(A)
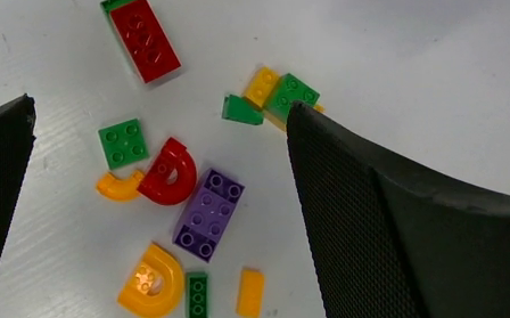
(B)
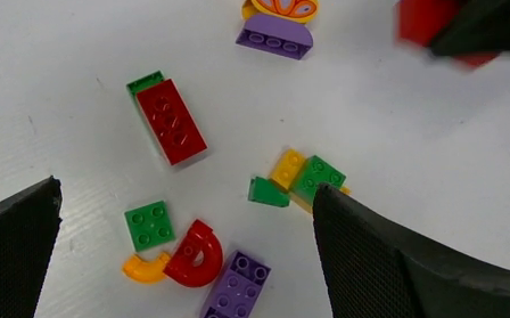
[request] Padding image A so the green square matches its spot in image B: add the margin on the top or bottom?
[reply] Top.
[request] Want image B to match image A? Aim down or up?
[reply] Down.
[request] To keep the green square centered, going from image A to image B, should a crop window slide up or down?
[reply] Down.
